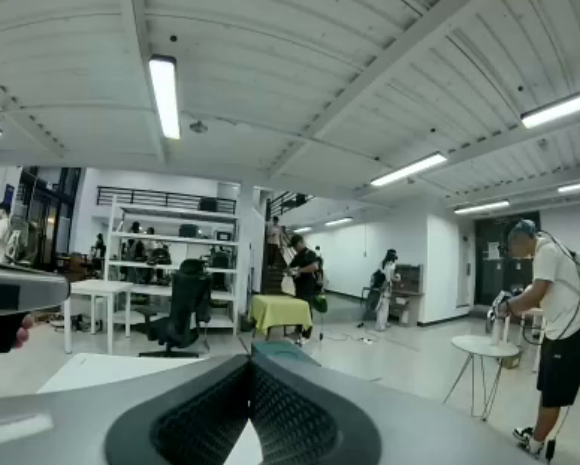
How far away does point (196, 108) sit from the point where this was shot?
2.35 m
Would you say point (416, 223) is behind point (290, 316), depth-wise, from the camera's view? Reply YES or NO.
YES
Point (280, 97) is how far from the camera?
2.28 m
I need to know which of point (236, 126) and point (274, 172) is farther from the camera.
point (274, 172)
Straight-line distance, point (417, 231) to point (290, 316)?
3.60 m
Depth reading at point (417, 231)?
4.79 m
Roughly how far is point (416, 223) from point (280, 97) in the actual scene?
4.05 m
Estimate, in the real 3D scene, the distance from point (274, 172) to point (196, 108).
1.79 m
